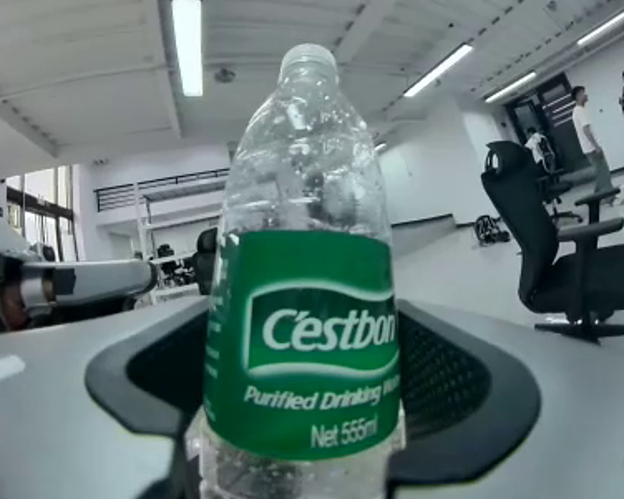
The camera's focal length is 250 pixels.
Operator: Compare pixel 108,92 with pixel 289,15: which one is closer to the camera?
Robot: Pixel 289,15.
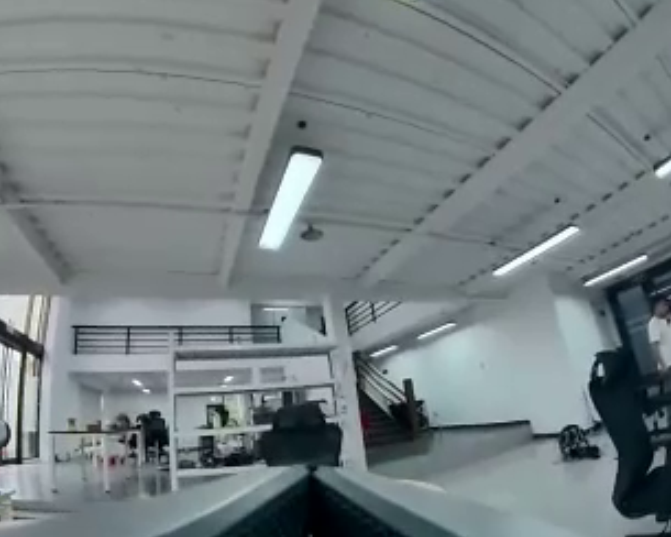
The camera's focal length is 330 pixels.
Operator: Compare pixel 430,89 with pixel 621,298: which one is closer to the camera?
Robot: Pixel 430,89.
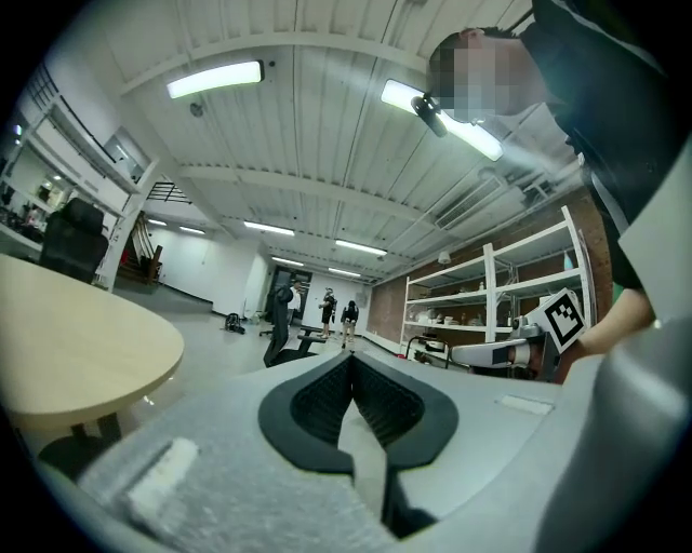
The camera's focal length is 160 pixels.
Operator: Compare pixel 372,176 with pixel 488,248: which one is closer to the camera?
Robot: Pixel 488,248.
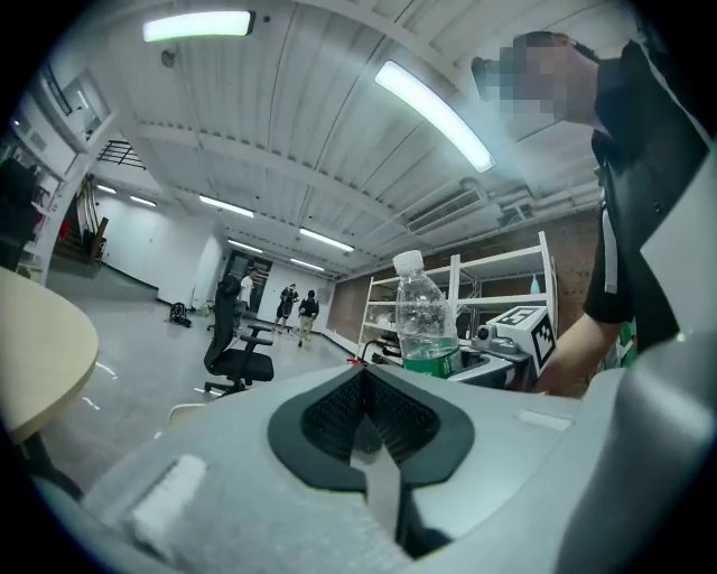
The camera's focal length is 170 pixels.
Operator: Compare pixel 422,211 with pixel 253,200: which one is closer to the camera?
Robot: Pixel 422,211.
